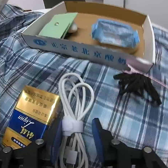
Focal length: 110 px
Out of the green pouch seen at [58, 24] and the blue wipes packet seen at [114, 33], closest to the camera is the blue wipes packet.
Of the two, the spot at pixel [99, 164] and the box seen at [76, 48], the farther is the box seen at [76, 48].
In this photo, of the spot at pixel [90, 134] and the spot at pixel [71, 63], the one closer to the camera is the spot at pixel [90, 134].
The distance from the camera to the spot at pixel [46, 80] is one hundred fifty-two millimetres.
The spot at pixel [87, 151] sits one hundred six millimetres from the camera.
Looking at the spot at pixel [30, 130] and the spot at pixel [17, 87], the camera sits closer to the spot at pixel [30, 130].
